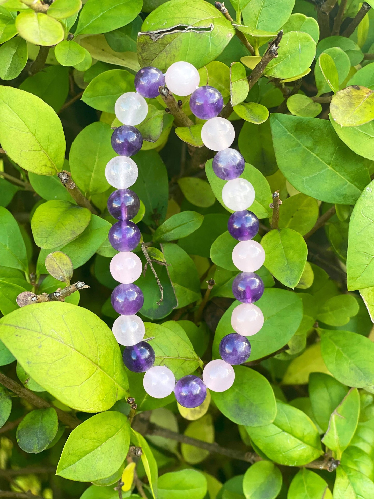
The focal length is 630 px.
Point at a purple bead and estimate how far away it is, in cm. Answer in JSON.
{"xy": [206, 102], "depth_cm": 14.7}
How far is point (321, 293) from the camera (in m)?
0.184
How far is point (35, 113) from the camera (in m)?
0.144
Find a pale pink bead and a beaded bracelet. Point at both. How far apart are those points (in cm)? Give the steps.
Pale pink bead: at (247, 319), depth ≈ 15.5 cm
Beaded bracelet: at (130, 236), depth ≈ 15.2 cm
Difference in the image plane ≈ 3.5 cm
Depth difference = 15.5 - 15.2 = 0.3 cm
Straight-line distance = sqrt(difference in the image plane^2 + depth difference^2) = sqrt(3.5^2 + 0.3^2) = 3.5 cm
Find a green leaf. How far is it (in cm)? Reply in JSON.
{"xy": [287, 437], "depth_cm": 16.2}
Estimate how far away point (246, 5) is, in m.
0.149
